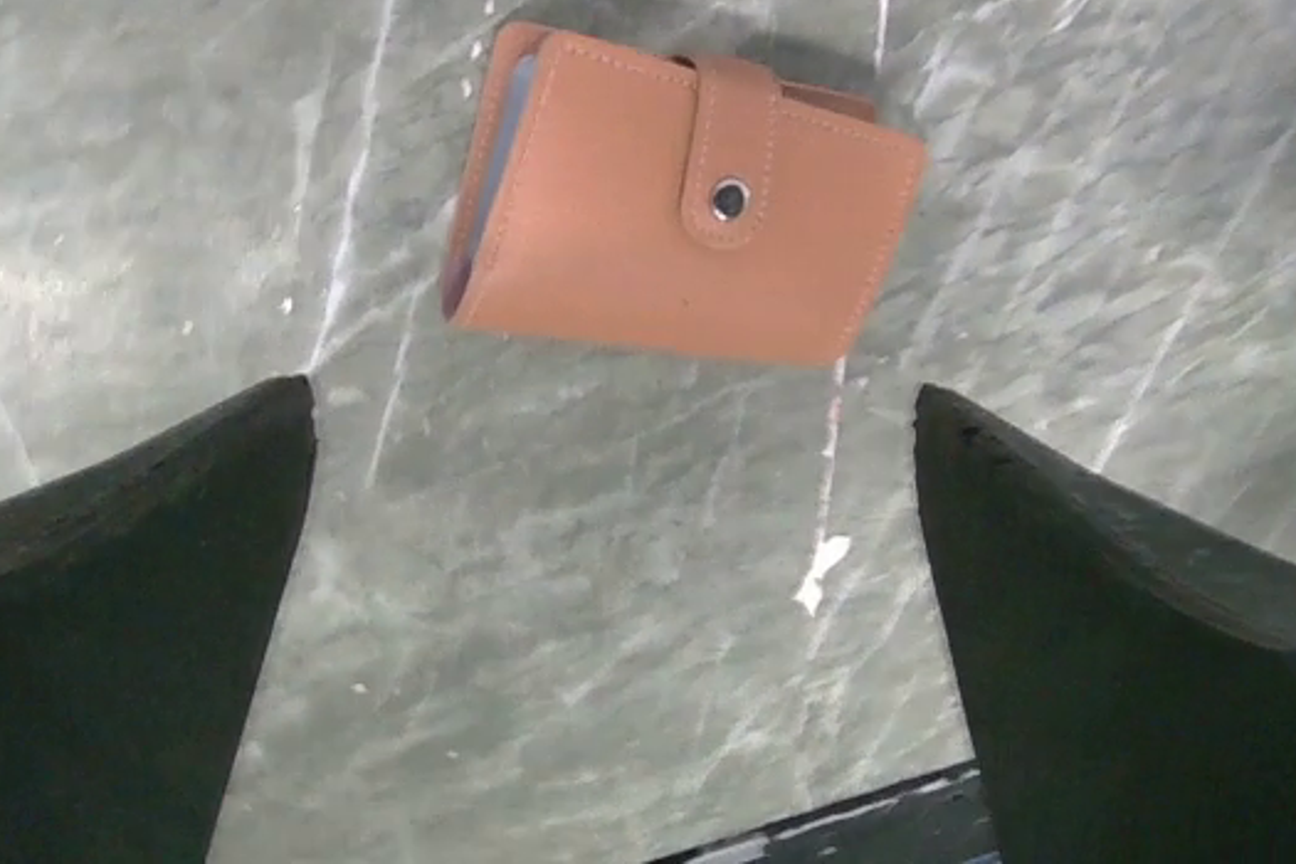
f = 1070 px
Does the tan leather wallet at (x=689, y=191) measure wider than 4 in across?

no

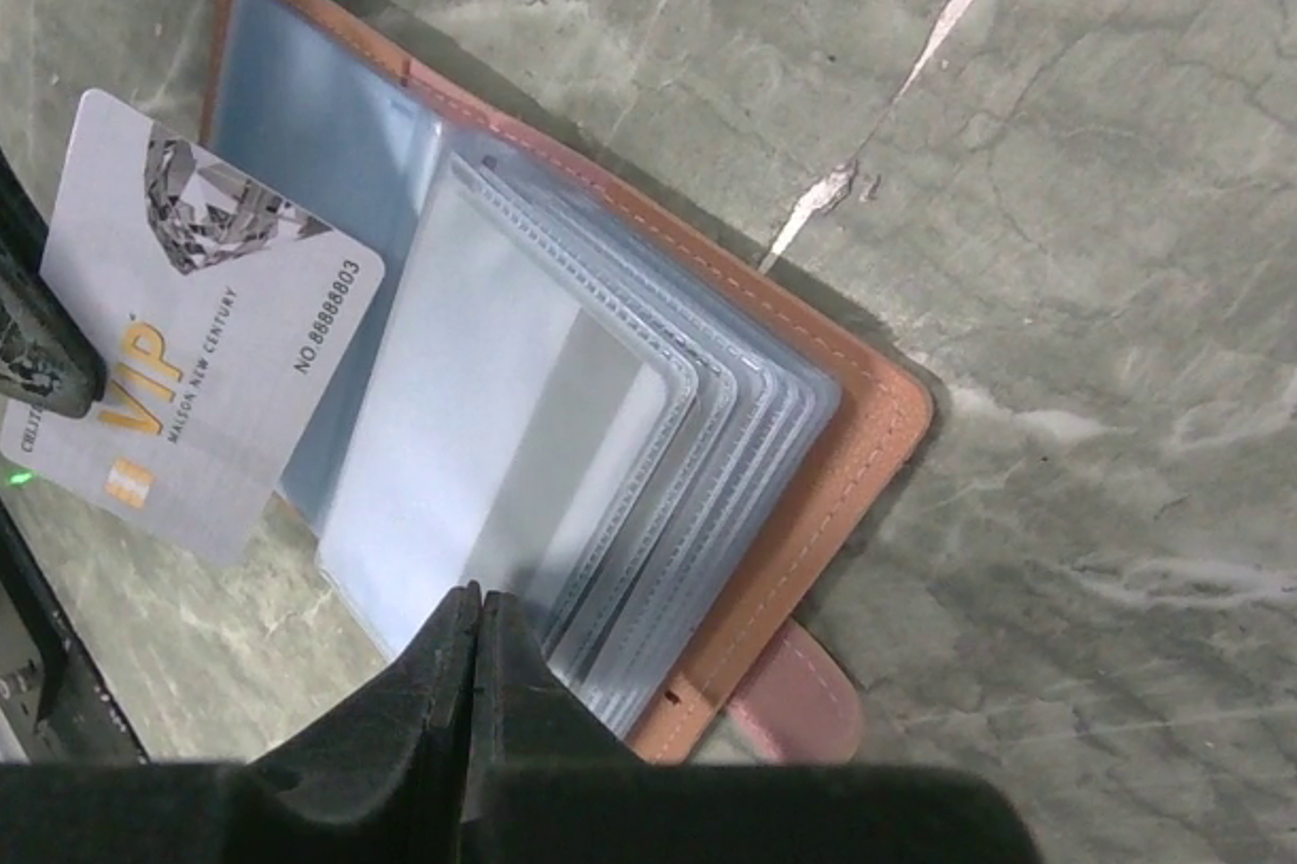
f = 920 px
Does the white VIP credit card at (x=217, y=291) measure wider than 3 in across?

no

